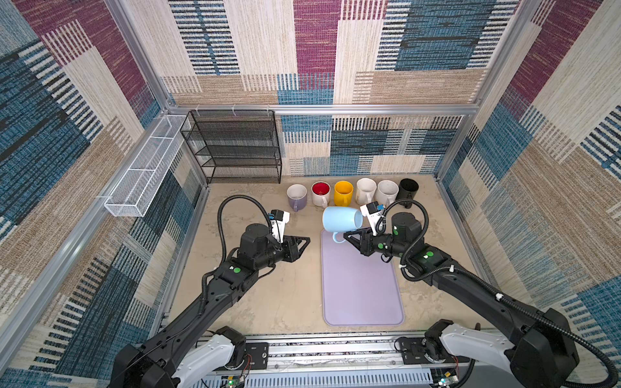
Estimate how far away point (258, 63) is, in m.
0.843
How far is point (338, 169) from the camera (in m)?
1.253
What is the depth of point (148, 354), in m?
0.407
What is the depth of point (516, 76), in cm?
79.7
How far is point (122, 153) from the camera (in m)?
0.744
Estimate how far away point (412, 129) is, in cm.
107.7
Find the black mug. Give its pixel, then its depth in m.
(408, 187), 1.070 m
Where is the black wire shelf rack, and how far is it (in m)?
(231, 146), 1.124 m
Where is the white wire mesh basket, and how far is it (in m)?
(132, 197), 0.713 m
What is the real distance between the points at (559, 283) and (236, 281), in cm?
85.0
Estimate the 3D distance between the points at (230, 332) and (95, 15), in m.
0.925
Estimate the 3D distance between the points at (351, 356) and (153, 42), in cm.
117.3
